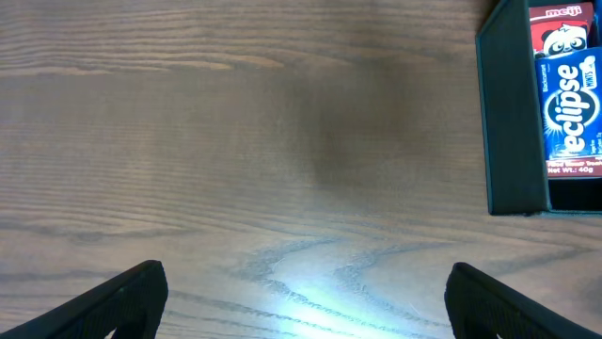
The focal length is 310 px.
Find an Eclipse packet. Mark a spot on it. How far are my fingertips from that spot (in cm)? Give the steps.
Where the fingertips would meet: at (300, 278), depth ~ 9.5 cm
Eclipse packet: at (567, 72), depth ~ 21.6 cm
Ahead = object depth - fingertip depth = 21.6 - 9.5 = 12.1 cm
Right of the fingertips ~ 19.0 cm
Down from the fingertips ~ -10.4 cm
Straight-line distance = sqrt(ahead**2 + right**2 + down**2) = sqrt(12.1**2 + 19.0**2 + (-10.4)**2) = 24.8 cm
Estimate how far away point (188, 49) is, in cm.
35.4
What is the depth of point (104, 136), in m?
0.352
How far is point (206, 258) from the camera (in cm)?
31.2
